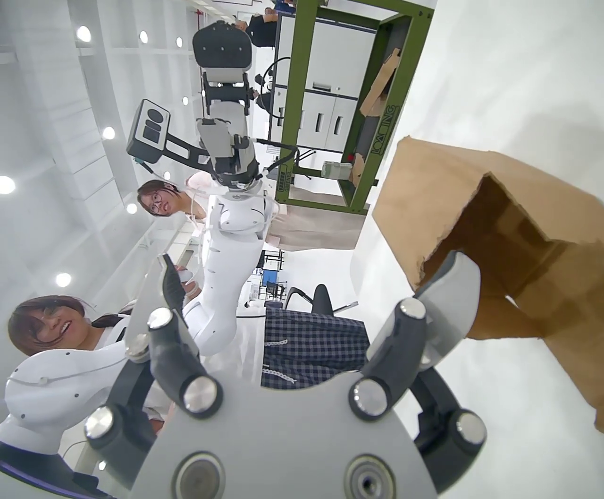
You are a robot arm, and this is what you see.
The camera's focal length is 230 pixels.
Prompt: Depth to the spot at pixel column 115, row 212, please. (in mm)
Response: about 4163 millimetres

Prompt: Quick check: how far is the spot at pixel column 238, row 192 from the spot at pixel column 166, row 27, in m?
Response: about 6.734 metres

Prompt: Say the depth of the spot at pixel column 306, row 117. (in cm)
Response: about 139.0 centimetres

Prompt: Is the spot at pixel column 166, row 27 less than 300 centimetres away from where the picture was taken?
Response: no

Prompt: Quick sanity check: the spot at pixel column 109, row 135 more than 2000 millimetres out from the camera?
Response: yes

